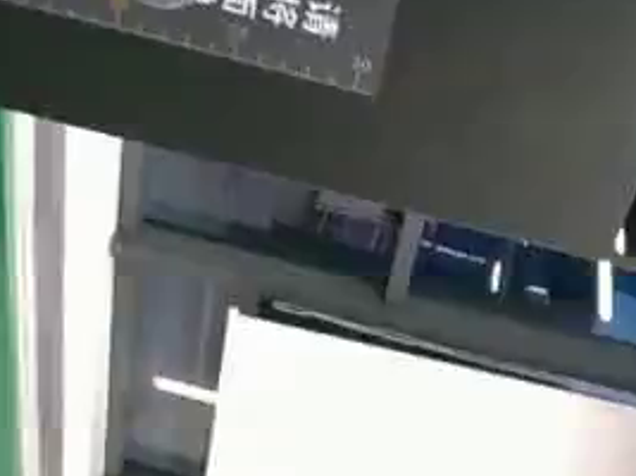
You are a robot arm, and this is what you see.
Compute the depth of the matte black scanner post @ (451,84) in camera coordinates. (in cm) Roughly is fine. Return JSON. Answer: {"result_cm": 39}
Point (489,13) closer than 20 cm to the lens? Return JSON. Answer: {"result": false}
At what distance from the camera does point (51,53) appear? (in cm) Roughly is fine. Return JSON. Answer: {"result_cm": 43}
